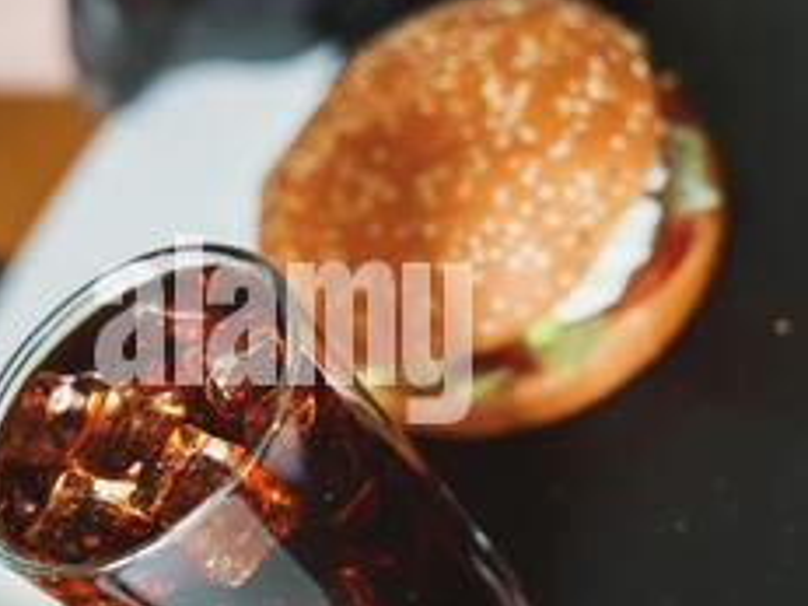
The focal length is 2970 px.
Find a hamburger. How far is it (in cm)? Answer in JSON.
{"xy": [515, 194], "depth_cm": 75.4}
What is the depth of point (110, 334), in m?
0.702
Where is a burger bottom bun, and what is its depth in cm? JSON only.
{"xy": [606, 355], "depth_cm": 76.1}
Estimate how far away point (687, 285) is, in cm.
76.1
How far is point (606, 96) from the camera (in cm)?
75.4
